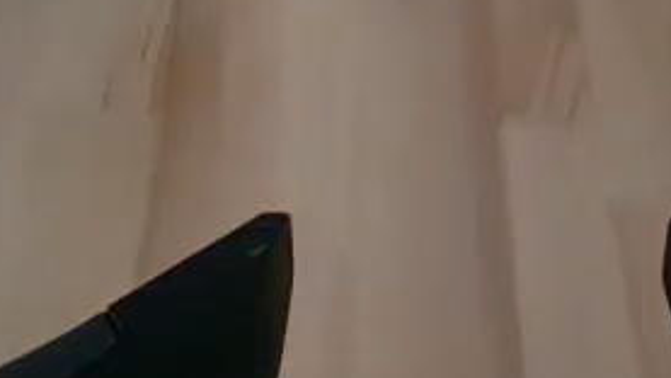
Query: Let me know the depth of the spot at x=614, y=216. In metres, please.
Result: 0.32
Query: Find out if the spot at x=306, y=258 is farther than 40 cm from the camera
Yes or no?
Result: no
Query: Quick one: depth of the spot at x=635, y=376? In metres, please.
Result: 0.29
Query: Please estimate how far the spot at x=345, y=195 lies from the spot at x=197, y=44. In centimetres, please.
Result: 9
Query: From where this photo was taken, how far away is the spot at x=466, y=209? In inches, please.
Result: 12
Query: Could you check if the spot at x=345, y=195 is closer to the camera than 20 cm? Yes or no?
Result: no
